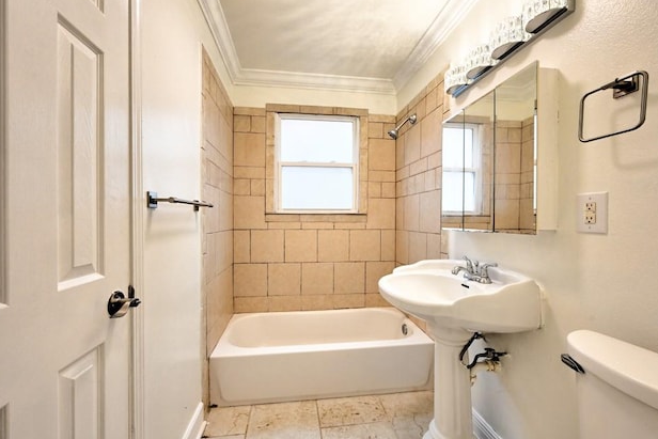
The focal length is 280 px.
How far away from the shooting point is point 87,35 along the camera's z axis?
26.6 inches

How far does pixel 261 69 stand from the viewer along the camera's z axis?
7.66ft

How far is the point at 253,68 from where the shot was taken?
2.32m

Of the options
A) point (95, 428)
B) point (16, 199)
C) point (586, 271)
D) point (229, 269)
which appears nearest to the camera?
point (16, 199)

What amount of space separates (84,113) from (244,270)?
6.26ft

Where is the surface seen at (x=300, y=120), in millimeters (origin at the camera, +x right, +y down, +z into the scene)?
(-267, -913, 2559)

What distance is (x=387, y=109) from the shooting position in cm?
261

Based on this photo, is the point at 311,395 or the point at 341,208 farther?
the point at 341,208

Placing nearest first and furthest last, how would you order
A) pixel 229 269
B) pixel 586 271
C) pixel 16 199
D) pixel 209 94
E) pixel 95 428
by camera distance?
pixel 16 199, pixel 95 428, pixel 586 271, pixel 209 94, pixel 229 269

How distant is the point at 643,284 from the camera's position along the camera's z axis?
806 millimetres

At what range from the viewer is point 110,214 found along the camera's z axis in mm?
763

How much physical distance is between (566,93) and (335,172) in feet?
5.78

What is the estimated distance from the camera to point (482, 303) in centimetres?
111

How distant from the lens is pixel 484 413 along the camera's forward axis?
1465 mm

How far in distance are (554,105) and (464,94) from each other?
624mm

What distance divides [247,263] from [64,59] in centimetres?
198

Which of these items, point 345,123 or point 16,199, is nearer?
point 16,199

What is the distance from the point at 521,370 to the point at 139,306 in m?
1.57

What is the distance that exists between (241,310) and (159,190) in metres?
1.62

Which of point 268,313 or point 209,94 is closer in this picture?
point 209,94

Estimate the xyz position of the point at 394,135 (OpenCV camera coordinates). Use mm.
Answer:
(580, -751, 2497)

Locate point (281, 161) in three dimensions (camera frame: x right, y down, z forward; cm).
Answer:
(-44, -52, 252)

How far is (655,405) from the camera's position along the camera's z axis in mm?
585
